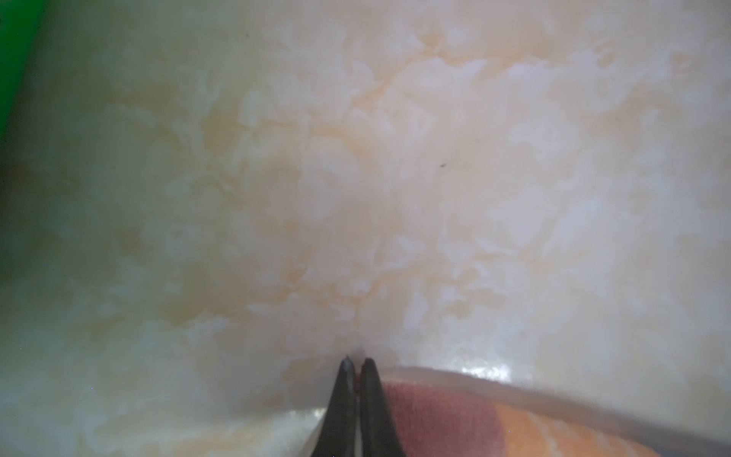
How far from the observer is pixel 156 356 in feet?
0.31

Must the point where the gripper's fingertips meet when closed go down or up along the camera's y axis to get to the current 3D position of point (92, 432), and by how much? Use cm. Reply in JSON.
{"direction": "down", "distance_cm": 2.2}

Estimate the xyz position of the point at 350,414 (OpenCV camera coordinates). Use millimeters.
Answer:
(-2, 47, 69)

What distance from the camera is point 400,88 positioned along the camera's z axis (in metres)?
0.09

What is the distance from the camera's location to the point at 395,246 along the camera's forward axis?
0.310 ft

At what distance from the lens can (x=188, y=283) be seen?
0.09 meters

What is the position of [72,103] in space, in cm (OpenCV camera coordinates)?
(-9.9, -4.1, 8.9)

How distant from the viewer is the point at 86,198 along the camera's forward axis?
92 mm

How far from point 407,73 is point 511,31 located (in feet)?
0.13

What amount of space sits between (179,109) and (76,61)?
0.125ft

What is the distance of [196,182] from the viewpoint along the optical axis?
0.302 feet

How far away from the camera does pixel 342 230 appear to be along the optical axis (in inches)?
3.70

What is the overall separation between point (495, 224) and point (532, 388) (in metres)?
0.06

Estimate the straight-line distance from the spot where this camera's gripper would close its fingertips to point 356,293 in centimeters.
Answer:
2.8

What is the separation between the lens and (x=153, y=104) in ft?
0.29

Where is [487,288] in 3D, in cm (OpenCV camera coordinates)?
(4.9, 2.1, 9.6)

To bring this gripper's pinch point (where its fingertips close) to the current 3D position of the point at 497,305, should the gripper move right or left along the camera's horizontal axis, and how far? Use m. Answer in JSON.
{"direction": "right", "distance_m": 0.054}

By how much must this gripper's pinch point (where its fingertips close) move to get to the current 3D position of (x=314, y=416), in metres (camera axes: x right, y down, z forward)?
(-0.015, 0.017, 0.004)

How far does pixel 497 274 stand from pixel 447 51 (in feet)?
0.26

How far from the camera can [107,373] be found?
0.314 feet

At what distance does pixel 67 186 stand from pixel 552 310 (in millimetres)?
183
